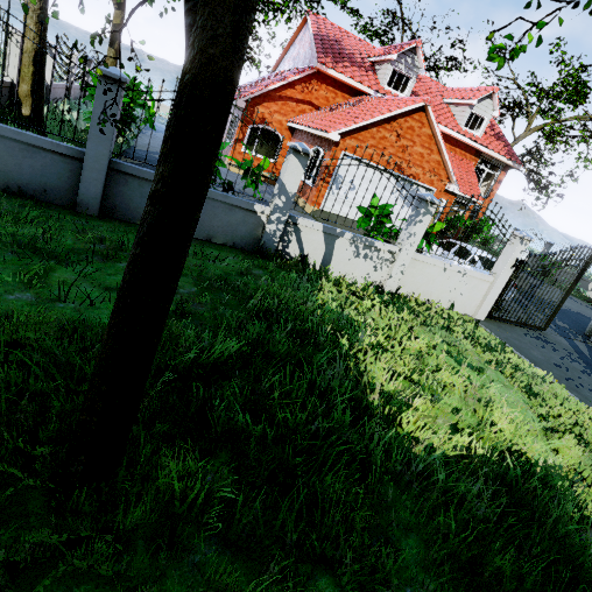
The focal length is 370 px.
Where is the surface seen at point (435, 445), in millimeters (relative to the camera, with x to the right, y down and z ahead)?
(1442, 1536, 3918)

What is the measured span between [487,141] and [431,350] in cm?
2228

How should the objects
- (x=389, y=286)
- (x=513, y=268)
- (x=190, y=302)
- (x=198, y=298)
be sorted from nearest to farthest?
(x=190, y=302), (x=198, y=298), (x=389, y=286), (x=513, y=268)

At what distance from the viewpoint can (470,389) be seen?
533cm

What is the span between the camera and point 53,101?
14.4 meters

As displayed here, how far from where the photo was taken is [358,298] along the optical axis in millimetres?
7393

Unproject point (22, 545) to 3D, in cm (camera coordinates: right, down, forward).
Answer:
(-142, 129, 204)

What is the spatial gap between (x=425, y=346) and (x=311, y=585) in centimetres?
466

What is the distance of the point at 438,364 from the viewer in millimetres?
5983

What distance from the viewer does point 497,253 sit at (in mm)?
31405

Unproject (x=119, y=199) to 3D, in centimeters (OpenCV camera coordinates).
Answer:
(-314, -173, 661)

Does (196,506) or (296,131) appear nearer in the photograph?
(196,506)

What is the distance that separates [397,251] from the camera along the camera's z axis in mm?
8752

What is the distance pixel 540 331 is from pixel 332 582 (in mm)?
12030

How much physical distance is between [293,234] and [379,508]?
5767mm

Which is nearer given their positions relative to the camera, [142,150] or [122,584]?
[122,584]

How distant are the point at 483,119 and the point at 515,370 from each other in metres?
21.0

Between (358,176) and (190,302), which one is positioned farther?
(358,176)

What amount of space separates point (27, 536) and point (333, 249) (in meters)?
7.04

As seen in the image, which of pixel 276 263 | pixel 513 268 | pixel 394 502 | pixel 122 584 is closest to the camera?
pixel 122 584

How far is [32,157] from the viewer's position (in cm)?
596

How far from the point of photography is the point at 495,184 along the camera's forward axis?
2494 centimetres

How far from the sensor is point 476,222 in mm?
24820
